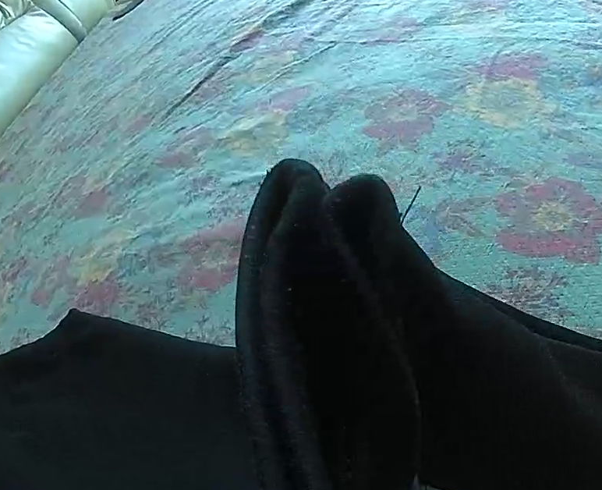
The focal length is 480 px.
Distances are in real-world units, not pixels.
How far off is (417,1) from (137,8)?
1331 millimetres

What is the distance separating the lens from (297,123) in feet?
1.530

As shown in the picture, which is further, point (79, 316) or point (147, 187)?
point (147, 187)

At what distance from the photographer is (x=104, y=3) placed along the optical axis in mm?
1697

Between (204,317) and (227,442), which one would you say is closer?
(227,442)

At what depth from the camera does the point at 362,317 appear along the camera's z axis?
9.7 centimetres

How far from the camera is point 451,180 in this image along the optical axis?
0.328 m

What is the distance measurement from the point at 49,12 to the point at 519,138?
5.886ft

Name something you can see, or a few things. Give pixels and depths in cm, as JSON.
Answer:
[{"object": "floral bedspread", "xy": [593, 89], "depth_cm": 33.0}]

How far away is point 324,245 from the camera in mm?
103

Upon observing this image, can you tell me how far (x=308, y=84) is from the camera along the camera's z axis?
514 mm

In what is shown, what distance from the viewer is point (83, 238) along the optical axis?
21.01 inches

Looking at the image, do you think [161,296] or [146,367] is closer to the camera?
[146,367]

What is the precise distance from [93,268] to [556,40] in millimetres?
513

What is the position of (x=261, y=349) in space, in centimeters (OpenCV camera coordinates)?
(-0.8, 2.0, 8.9)

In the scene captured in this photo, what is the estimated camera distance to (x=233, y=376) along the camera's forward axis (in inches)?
11.01

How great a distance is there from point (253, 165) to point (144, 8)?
135.6cm

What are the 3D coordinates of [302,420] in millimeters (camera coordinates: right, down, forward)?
(0, 30, 80)
